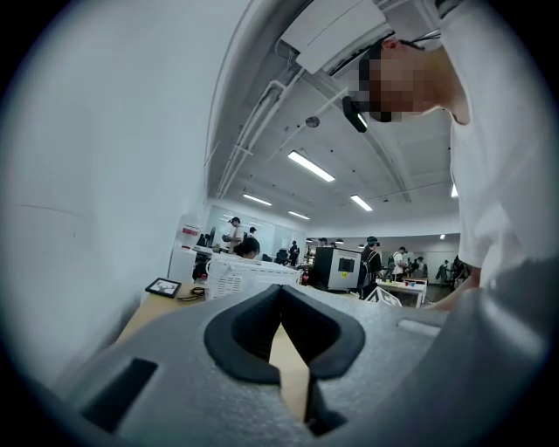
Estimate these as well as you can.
Prompt: In terms of distance from the camera, by what margin does pixel (385,189) exceed pixel (310,119)?
Response: 2.23 m

Prompt: Tell me the distance from the viewpoint to pixel (174,244).
Response: 1.37 m

Prompt: depth from camera for pixel (273,247)
Response: 5.76 m

Prompt: What is the depth value of pixel (366,219)?
Response: 5.08 m

Prompt: From where this photo was taken, how far away is pixel (174,126)?
Response: 0.49 m

Prompt: Please tell me the depth of pixel (327,209) as seen from the camera.
Response: 5.90 m

